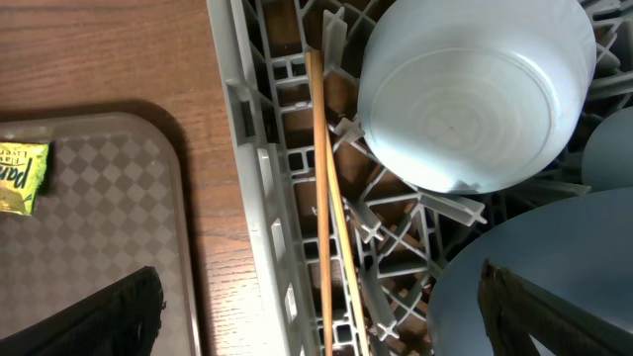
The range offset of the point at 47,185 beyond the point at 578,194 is 5.9 cm.
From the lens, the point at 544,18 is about 13.0 cm away.
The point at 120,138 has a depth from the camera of 25.2 cm.
